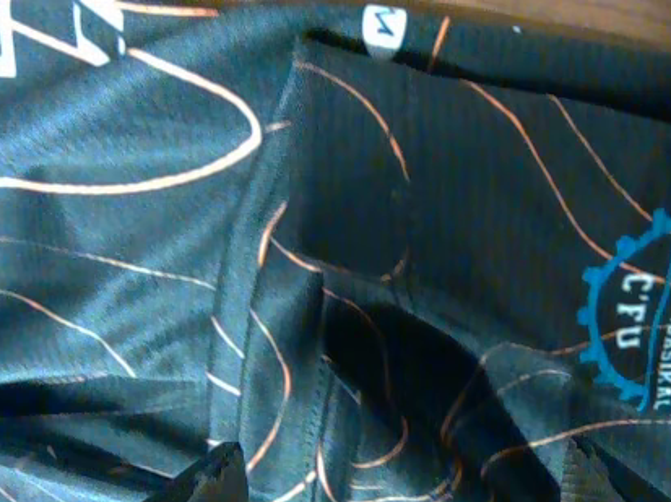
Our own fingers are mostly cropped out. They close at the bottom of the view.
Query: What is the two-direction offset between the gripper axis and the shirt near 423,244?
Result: right: 0.4 cm, up: 3.4 cm
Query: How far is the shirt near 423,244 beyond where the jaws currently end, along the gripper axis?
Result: 3.2 cm
